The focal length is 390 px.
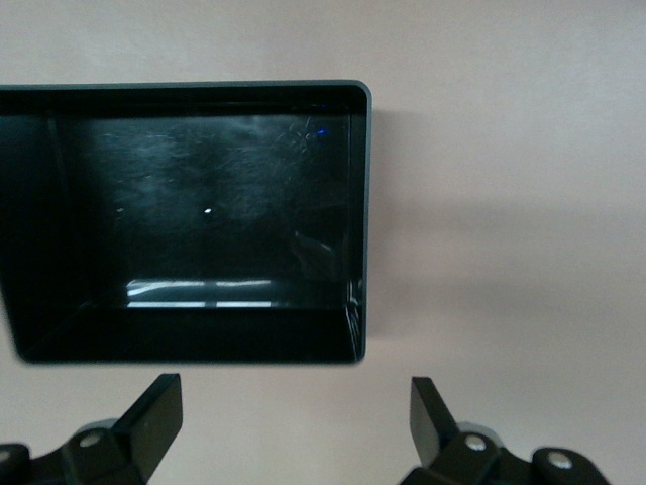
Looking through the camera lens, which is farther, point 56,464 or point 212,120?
point 212,120

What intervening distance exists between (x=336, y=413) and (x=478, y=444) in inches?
16.35

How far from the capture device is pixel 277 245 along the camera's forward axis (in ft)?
1.398

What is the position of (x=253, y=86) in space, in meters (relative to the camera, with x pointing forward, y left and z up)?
(0.294, 0.054, 0.119)

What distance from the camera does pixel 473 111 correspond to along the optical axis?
385mm

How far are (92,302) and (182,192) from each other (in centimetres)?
17.5

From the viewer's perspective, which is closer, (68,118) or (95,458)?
(95,458)

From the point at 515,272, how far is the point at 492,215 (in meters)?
0.072

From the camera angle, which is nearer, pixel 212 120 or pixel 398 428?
pixel 212 120

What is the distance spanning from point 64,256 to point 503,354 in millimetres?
504

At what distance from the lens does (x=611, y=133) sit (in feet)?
1.277

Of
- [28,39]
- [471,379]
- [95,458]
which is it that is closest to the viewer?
[95,458]

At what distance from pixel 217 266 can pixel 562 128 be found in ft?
1.270

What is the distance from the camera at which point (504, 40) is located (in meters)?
0.367

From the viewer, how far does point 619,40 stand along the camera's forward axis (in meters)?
0.366

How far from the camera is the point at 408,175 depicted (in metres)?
0.403

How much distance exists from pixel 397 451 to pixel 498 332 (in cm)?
20.2

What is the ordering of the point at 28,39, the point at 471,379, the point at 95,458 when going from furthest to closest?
the point at 471,379, the point at 28,39, the point at 95,458

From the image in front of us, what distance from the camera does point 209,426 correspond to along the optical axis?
0.493 m

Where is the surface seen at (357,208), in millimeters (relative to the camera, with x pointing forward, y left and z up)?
(375, -31, 34)

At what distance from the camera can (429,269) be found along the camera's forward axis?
431mm

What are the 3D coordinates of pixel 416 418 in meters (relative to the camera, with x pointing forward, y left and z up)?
(0.139, -0.032, -0.062)

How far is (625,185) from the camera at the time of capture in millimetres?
403
